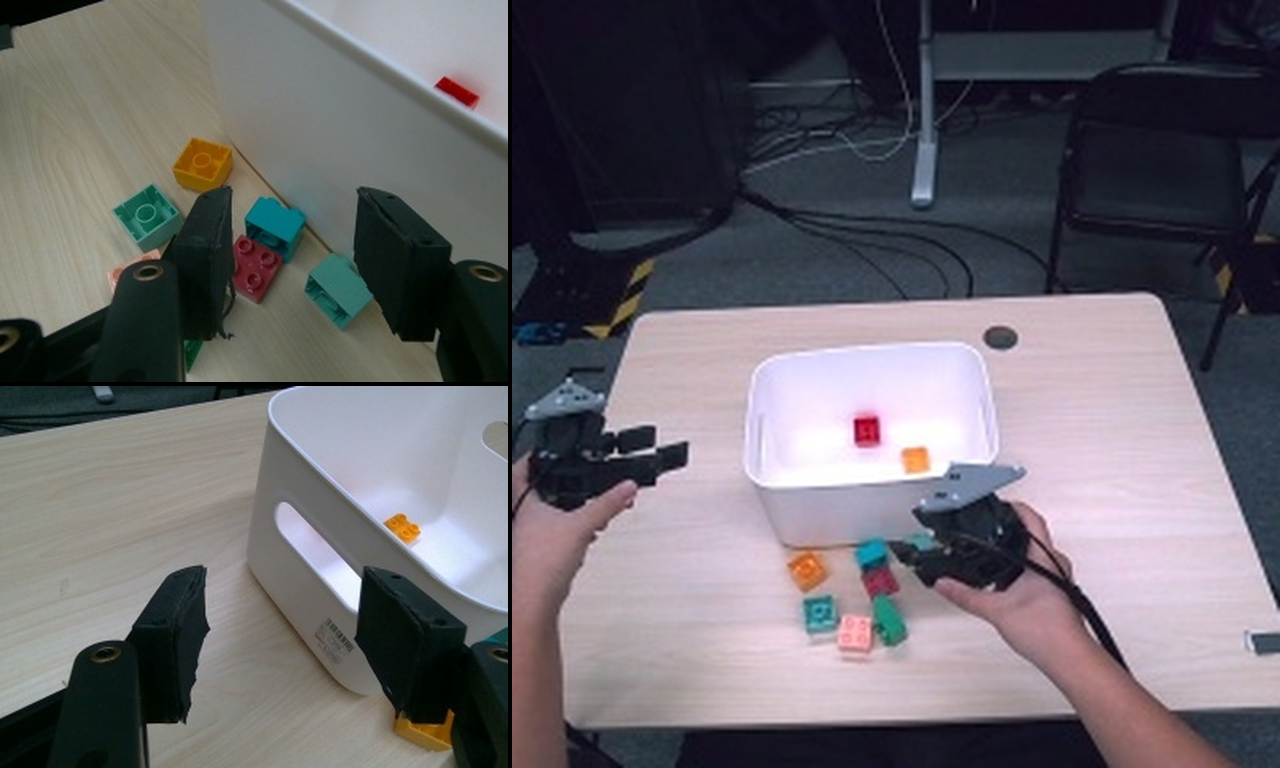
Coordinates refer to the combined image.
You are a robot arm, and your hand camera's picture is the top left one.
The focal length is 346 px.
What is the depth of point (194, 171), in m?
0.246
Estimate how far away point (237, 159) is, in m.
0.269
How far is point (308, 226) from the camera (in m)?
0.236
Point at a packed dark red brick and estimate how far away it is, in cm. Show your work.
Pixel: (257, 266)
Endpoints: (238, 291), (263, 245)
Size in the image = √((263 − 238)² + (291 − 245)²) = 52 px
True size ≈ 3.2 cm
Distance from the camera = focal length × true size / size in the image = 346 × 3.2 / 52 = 21.3 cm
